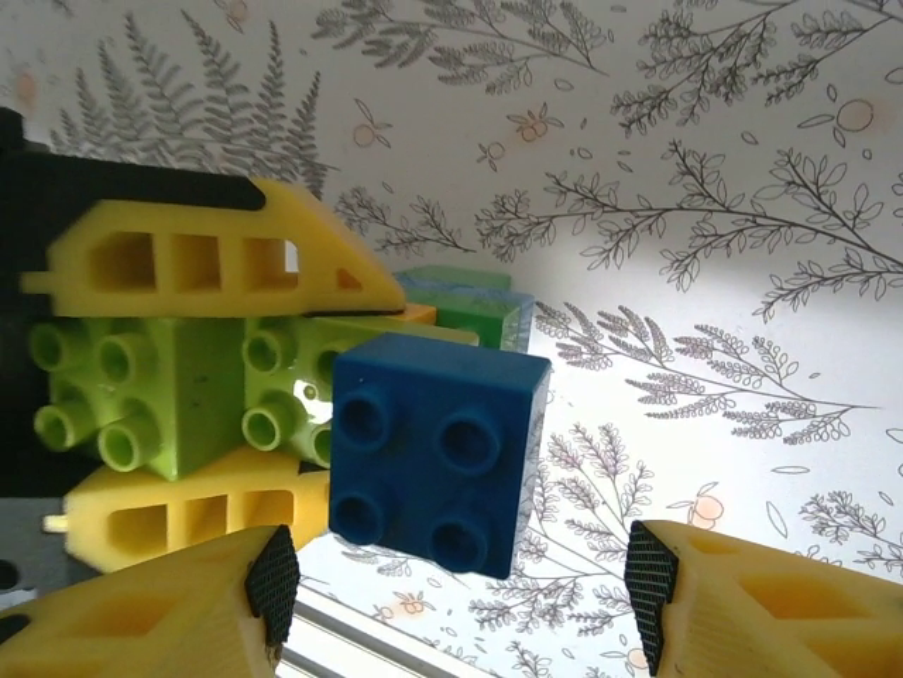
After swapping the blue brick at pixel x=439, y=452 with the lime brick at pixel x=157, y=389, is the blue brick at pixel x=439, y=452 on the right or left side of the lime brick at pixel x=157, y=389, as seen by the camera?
left
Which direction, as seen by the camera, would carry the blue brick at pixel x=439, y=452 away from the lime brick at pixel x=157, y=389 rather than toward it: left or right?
right
